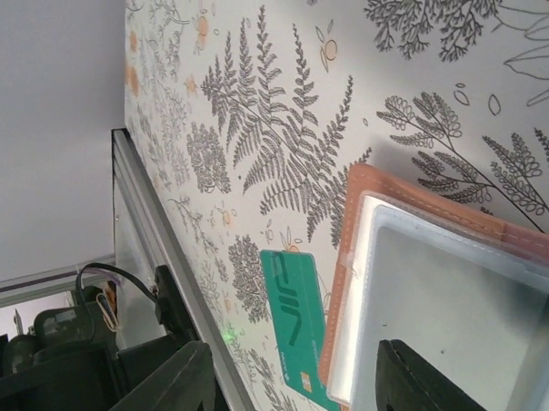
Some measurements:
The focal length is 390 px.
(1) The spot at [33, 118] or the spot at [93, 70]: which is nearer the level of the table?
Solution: the spot at [93, 70]
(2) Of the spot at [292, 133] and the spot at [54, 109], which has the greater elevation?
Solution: the spot at [54, 109]
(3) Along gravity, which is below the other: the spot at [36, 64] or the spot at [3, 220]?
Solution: the spot at [36, 64]
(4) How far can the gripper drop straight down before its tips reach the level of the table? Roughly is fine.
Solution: roughly 6 cm
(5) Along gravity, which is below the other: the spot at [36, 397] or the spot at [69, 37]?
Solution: the spot at [69, 37]
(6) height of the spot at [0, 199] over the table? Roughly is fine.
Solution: roughly 14 cm
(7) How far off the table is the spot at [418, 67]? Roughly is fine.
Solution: roughly 0 cm
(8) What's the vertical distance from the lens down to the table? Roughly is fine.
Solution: roughly 11 cm
